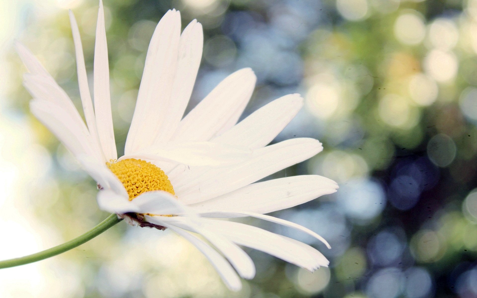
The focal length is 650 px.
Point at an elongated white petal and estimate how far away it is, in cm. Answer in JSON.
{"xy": [270, 195], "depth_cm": 13.2}
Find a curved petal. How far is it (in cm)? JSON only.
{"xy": [83, 82], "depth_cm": 11.6}
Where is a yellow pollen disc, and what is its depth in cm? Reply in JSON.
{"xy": [140, 177], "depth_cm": 12.8}
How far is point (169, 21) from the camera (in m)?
0.14
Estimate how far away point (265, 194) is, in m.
0.13
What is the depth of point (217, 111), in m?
0.14
